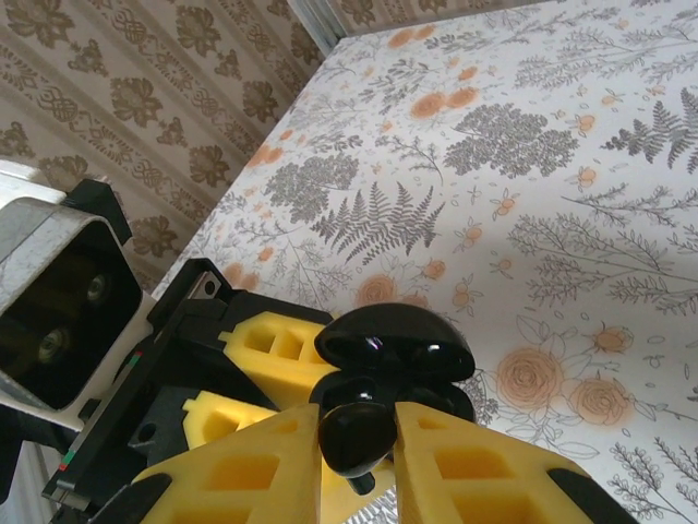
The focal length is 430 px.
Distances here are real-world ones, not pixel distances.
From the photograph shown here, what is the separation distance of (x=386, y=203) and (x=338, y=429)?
36.4cm

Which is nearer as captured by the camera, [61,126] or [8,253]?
[8,253]

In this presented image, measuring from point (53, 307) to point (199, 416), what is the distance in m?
0.05

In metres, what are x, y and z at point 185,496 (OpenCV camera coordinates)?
(-0.023, 0.032, 0.058)

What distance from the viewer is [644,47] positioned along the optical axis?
0.36m

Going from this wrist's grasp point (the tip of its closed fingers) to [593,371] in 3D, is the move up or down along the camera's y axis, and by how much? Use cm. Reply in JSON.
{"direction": "down", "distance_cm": 3.1}

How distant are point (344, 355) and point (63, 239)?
79 mm

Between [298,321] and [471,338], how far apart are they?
19.3 centimetres

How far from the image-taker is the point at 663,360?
0.24 meters

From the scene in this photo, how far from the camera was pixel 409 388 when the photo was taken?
0.12m

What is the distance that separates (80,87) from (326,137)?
1.074 feet

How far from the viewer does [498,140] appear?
0.40 m

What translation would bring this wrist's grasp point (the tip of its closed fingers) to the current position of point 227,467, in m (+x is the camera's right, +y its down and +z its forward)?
(-0.022, -0.001, -0.023)

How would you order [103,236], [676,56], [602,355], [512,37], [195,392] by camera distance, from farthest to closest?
[512,37]
[676,56]
[602,355]
[195,392]
[103,236]

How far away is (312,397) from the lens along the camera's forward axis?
0.13 meters

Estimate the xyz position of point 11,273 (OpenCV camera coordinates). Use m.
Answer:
(-0.076, 0.003, 0.093)

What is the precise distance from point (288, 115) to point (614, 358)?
566 mm

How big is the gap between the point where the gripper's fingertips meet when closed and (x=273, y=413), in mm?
45

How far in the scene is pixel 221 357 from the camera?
0.14m

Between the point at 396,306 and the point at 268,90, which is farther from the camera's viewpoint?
the point at 268,90

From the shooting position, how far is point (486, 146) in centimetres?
39.9

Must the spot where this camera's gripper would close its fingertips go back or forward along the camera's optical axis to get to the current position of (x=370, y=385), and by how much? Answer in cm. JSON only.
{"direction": "forward", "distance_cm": 3.3}

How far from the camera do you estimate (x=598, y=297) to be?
0.904 ft

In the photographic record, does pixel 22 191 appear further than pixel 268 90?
No

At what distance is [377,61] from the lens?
60.0cm

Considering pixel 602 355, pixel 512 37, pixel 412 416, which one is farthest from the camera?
pixel 512 37

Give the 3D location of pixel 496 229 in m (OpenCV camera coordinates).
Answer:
(0.118, -0.026, 0.346)
